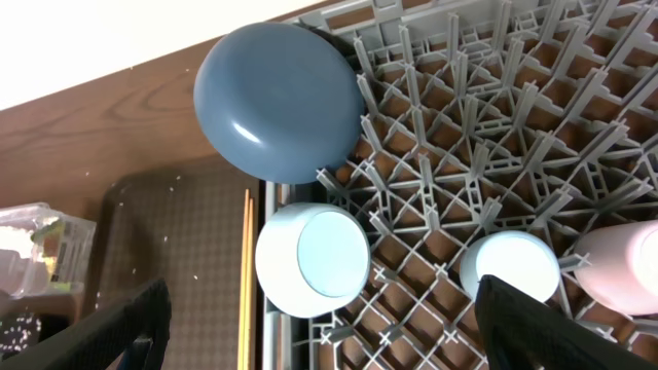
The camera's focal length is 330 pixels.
Question: ok so the spot at pixel (221, 299) and the spot at pixel (193, 159), which one is further away from the camera in this shot
A: the spot at pixel (193, 159) B: the spot at pixel (221, 299)
Answer: A: the spot at pixel (193, 159)

Question: I'd like the distance from the camera to the spot at pixel (319, 78).
A: 70.0 cm B: 19.2 cm C: 10.1 cm D: 36.6 cm
Answer: D: 36.6 cm

Question: I want to know how far the spot at pixel (319, 78) is from the spot at pixel (221, 299).
A: 45.9 cm B: 20.5 cm C: 30.7 cm
Answer: C: 30.7 cm

Question: Give me the direct distance from the spot at pixel (193, 159) to the spot at pixel (339, 69).
A: 28.9 cm B: 60.3 cm
Answer: A: 28.9 cm

